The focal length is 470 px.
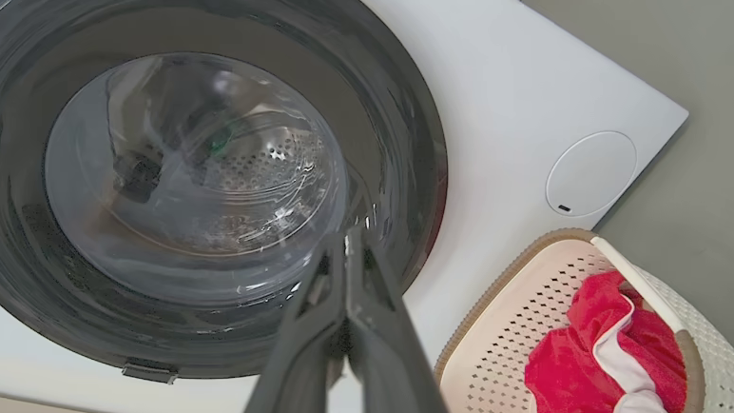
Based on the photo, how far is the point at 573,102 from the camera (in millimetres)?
550

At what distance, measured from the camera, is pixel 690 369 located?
334 mm

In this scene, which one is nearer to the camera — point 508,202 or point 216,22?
point 216,22

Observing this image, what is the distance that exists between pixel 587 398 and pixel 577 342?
62 mm

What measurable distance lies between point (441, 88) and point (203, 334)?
0.408 m

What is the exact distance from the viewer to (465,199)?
0.575 metres

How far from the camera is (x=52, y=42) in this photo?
1.239ft

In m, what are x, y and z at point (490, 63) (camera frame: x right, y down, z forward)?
(0.129, -0.151, 0.500)

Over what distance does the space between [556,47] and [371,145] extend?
0.226 m

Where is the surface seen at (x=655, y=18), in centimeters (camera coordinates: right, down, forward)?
(40.3, -26.3, 66.8)

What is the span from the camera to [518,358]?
608 mm

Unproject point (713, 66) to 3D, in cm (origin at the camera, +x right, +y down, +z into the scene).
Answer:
(41.1, -16.7, 56.9)

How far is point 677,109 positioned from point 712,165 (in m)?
0.087

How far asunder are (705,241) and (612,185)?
13.1cm

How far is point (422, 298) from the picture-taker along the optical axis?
0.629 m

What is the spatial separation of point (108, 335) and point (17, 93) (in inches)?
11.54

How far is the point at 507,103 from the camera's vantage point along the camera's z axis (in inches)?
20.80

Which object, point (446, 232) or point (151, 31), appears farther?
point (446, 232)

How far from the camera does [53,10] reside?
14.19 inches

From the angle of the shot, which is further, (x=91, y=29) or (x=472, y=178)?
(x=472, y=178)

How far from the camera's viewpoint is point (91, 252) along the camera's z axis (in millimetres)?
520
